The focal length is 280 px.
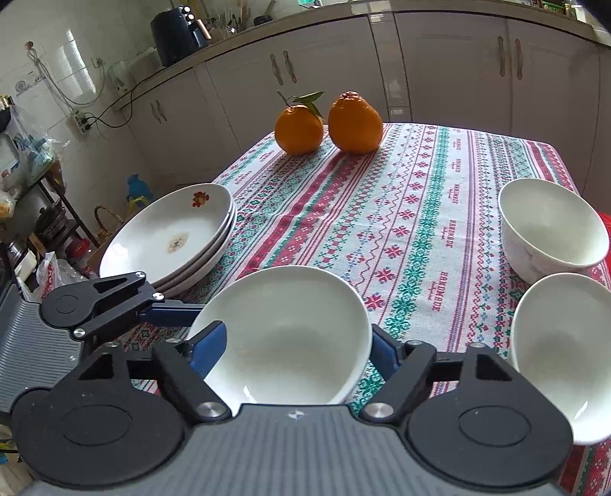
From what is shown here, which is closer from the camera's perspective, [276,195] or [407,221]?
[407,221]

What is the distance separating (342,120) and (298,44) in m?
0.774

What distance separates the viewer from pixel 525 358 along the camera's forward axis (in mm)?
132

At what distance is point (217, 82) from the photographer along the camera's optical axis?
107.8 centimetres

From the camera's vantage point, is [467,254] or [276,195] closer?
[467,254]

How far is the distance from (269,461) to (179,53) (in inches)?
60.84

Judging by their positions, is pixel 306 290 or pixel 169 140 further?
pixel 169 140

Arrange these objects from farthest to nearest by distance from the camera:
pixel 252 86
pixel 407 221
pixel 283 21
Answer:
1. pixel 252 86
2. pixel 283 21
3. pixel 407 221

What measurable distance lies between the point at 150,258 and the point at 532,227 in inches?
16.52

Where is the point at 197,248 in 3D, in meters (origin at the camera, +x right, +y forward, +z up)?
(-0.109, 0.303, 0.015)

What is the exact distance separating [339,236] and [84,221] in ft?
5.705

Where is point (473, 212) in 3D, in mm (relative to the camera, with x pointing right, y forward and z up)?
(187, 255, 52)

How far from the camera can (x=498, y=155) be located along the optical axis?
0.318m

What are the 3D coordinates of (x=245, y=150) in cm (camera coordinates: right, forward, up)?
(-25.2, 133.8, 55.9)

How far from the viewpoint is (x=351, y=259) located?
0.842 ft

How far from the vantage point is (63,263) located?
93.0 centimetres

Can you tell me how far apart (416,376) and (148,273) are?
1.015ft

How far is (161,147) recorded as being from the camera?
61.16 inches

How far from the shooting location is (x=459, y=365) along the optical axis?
7.8cm

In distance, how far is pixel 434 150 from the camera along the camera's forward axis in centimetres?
35.8

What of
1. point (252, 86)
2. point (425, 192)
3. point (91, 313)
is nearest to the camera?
point (91, 313)

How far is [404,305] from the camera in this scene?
0.208 metres

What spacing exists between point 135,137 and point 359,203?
6.119 ft
